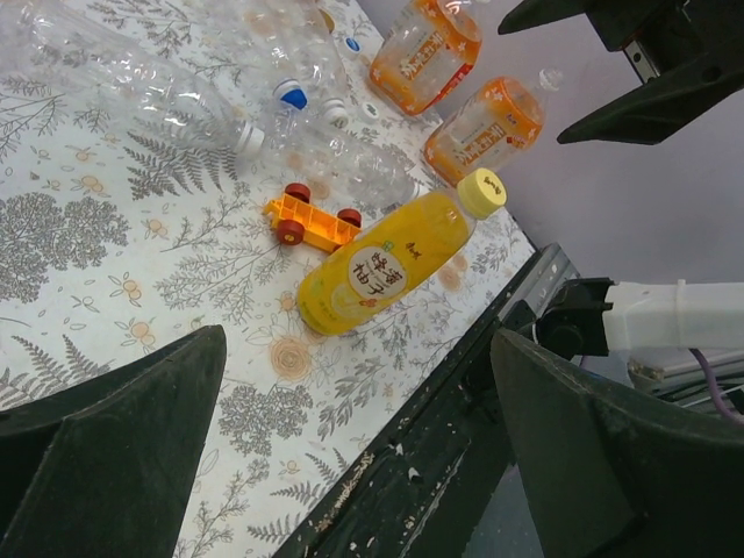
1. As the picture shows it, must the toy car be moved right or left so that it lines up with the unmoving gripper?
right
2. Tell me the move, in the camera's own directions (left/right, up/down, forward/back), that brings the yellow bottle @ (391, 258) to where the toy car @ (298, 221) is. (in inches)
left by 3.4, up by 1.8 and forward by 4.8
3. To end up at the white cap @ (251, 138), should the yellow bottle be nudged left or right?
left
